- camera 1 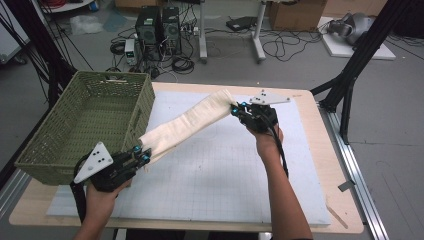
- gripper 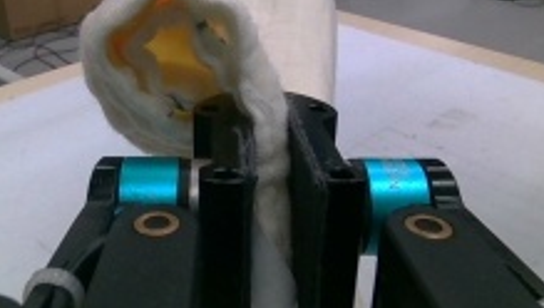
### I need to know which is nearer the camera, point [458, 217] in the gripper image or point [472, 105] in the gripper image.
point [458, 217] in the gripper image

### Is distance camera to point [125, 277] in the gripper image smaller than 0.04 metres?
No.

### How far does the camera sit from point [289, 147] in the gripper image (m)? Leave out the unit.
0.102

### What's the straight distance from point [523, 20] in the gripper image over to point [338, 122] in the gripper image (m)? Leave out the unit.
2.845

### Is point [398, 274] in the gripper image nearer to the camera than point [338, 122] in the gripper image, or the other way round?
point [398, 274] in the gripper image

